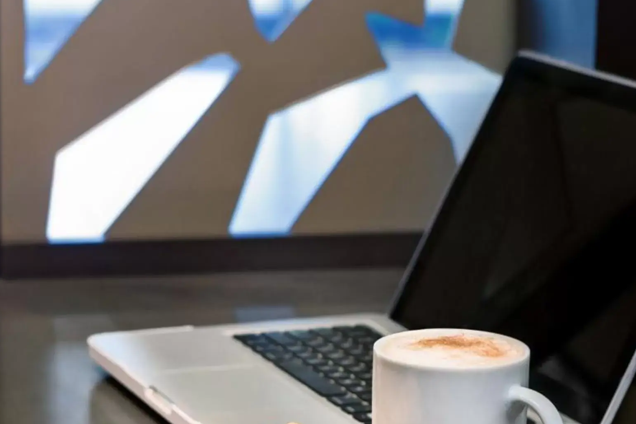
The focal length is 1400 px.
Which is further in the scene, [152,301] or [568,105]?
[152,301]

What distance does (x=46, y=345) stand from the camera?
119 cm

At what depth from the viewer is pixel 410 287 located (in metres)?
1.22

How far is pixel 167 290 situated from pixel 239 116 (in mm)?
195

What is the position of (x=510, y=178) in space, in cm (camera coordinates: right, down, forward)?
(16, -3, 117)

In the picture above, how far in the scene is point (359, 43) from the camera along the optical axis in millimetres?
1472

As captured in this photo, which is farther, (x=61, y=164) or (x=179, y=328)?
(x=61, y=164)

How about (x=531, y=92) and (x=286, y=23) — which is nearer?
(x=531, y=92)

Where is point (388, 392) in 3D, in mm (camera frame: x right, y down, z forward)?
(38, 97, 748)

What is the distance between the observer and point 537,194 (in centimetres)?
113

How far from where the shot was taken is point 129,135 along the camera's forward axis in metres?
1.44

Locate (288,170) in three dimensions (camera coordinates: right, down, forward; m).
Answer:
(-0.03, -0.04, 1.48)

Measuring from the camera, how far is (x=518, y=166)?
1.17 m

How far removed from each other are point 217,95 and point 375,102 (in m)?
0.17

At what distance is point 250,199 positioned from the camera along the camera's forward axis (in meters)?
1.48

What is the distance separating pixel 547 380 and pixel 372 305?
0.37m

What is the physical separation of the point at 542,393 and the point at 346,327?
8.3 inches

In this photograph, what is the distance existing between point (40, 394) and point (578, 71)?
0.50m

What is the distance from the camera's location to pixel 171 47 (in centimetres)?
143

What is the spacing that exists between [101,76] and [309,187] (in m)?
0.25

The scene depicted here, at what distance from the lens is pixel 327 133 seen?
4.87 feet
